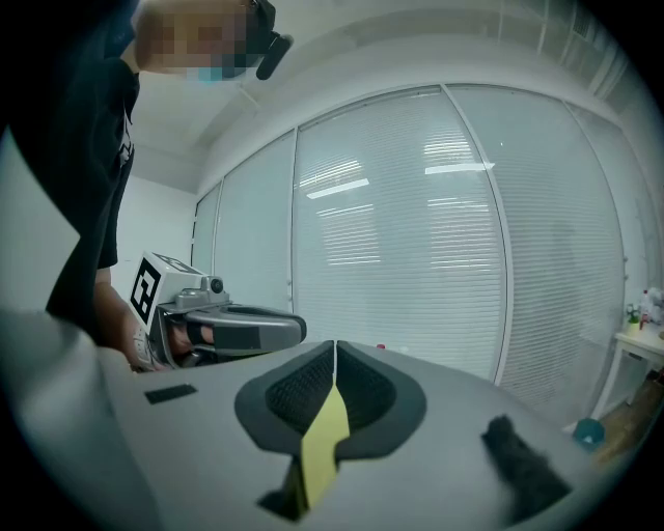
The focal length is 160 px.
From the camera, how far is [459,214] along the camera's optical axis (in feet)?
1.88

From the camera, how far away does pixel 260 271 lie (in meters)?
1.06

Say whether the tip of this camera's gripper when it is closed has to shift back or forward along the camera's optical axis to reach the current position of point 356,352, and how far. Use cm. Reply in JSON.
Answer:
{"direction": "back", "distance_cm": 2.0}

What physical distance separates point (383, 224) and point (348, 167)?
412 mm

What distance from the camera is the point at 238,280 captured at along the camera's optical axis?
1181 mm

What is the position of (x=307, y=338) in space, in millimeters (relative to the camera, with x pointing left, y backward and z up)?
(157, -887, -453)

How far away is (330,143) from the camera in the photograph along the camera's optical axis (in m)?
0.89

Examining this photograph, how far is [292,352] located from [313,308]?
82.3 centimetres

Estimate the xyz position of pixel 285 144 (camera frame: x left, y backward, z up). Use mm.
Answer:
(389, -1065, 974)

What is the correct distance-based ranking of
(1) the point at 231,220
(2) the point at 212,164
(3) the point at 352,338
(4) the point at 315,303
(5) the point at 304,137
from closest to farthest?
(3) the point at 352,338 → (4) the point at 315,303 → (5) the point at 304,137 → (1) the point at 231,220 → (2) the point at 212,164

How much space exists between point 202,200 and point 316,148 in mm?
1969

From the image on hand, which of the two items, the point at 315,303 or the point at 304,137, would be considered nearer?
the point at 315,303

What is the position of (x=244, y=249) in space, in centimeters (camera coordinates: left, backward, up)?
(72.2, -116.4, 11.8)

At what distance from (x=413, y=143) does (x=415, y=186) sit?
0.27 m

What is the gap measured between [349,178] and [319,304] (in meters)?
0.73

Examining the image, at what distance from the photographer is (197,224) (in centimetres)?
178.6

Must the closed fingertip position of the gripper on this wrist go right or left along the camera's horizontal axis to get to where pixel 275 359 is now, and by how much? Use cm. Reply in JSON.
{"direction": "left", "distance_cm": 2.3}

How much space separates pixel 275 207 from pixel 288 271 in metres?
0.47

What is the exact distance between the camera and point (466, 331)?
53.7cm

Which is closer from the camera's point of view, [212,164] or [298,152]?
[298,152]

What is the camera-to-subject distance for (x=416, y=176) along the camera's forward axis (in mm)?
661

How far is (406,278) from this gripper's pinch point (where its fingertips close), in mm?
660

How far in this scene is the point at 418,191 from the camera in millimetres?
657

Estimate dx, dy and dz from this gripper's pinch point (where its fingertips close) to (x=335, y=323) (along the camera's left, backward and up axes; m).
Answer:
(-0.018, -0.707, -0.267)

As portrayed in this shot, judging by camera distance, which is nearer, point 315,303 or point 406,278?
point 406,278

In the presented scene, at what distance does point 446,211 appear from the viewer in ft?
1.97

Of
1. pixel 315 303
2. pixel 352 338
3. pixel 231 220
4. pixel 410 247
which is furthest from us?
pixel 231 220
